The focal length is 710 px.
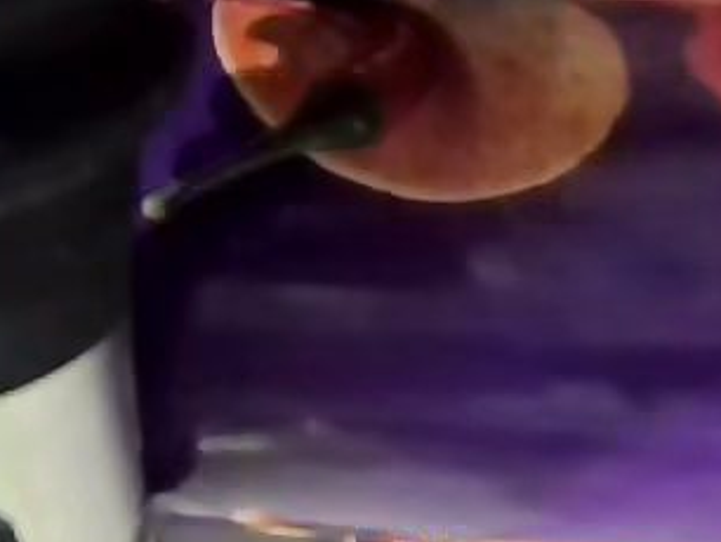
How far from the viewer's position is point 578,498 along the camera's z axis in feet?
0.30

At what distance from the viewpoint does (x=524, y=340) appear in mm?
85

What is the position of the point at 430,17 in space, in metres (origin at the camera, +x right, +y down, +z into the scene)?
(0.009, -0.033, 0.092)

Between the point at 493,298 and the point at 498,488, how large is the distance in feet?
0.07

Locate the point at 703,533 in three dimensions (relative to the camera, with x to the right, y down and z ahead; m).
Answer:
(0.038, 0.030, 0.094)

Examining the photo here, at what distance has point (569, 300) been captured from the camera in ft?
0.28

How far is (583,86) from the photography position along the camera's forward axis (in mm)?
90

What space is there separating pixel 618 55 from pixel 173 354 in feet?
0.21

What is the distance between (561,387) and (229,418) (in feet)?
0.12

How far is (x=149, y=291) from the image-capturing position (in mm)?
83

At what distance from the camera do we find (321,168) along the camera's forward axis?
0.09 meters

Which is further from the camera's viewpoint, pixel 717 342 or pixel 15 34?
pixel 717 342

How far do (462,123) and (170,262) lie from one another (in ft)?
0.13

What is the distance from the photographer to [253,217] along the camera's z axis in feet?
0.27

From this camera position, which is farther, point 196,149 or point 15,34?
point 196,149

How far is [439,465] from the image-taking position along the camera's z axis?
0.09m

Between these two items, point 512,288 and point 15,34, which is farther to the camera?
point 512,288

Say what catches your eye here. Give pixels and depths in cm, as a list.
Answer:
- purple can [550,307]: 8.5 cm
